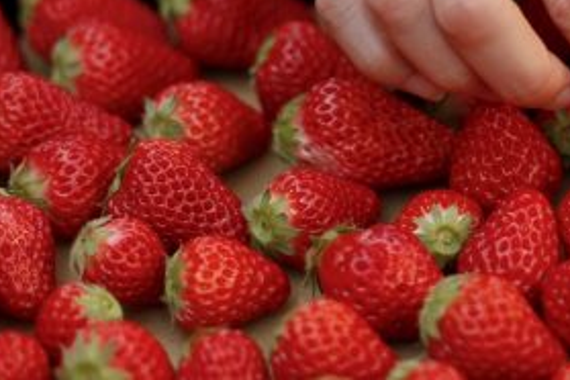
Query: Depth of the strawberry at (x=362, y=135) from the viewer, in cm? Round it. Digits only.
Result: 72
Query: Depth of the spot at (x=303, y=141) from the viewer, in cm? Round it. Digits only.
Result: 72
Query: Depth of the spot at (x=407, y=180) from the viewer, in cm? Round it. Digits only.
Result: 73
Query: Depth of the spot at (x=103, y=211) from the viewer, in cm? Round it. Digits only.
Result: 71
